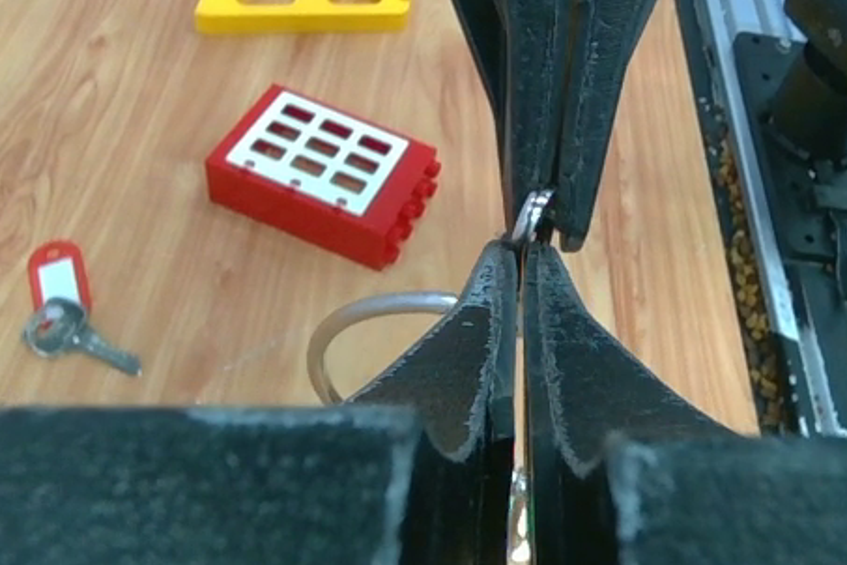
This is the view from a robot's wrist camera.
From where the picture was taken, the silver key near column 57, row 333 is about 344 mm away.
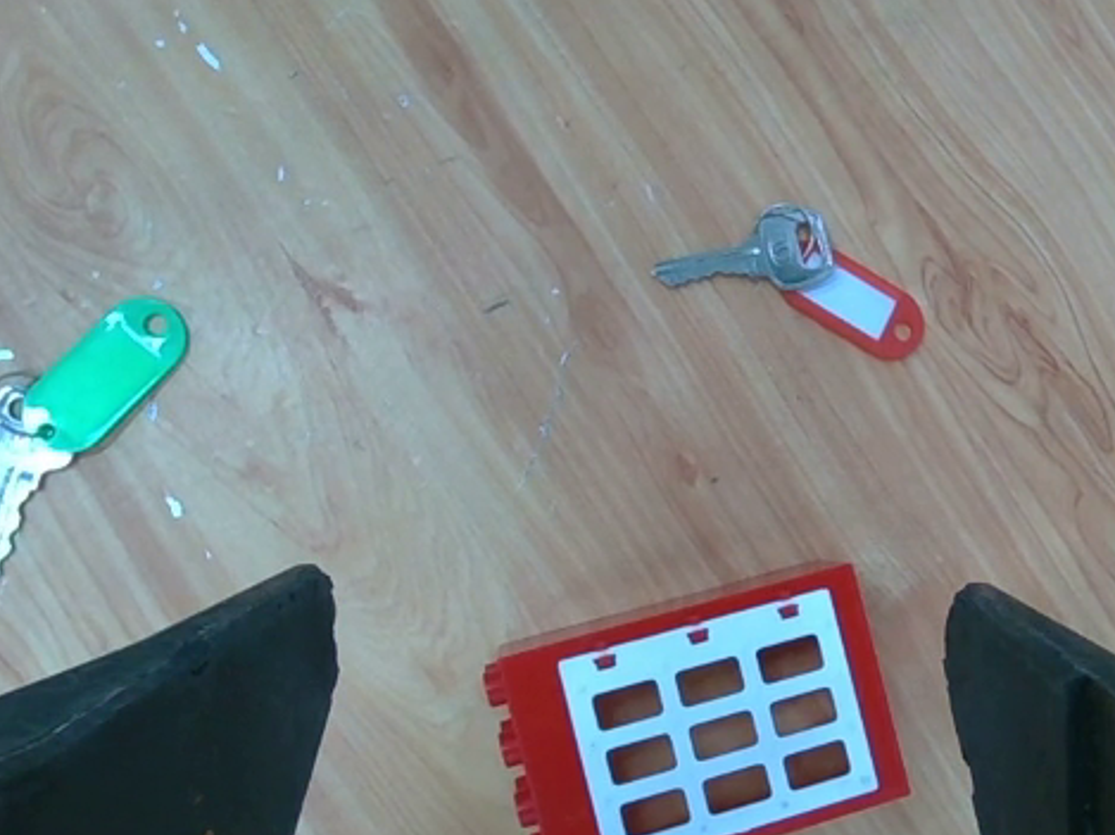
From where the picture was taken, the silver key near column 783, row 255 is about 299 mm away.
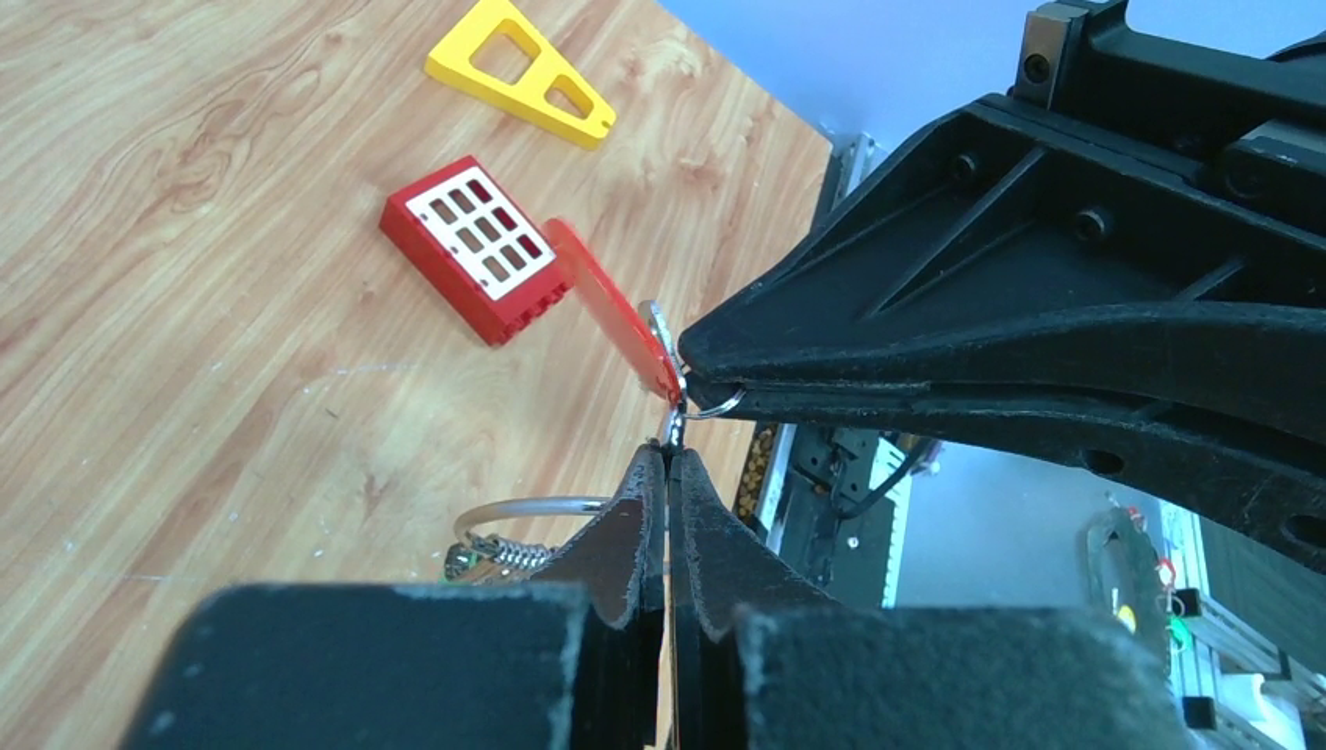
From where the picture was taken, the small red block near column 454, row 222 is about 385 mm away.
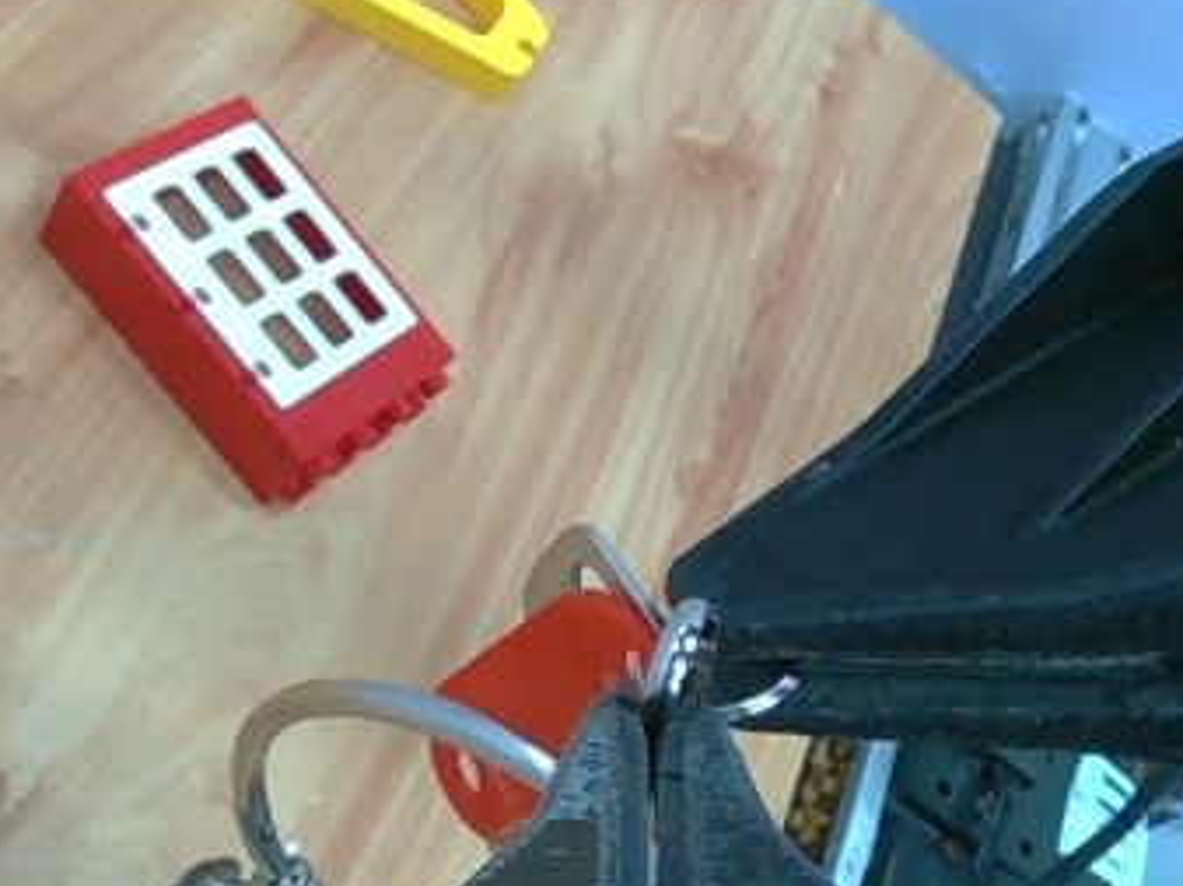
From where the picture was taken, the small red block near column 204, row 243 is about 403 mm away.
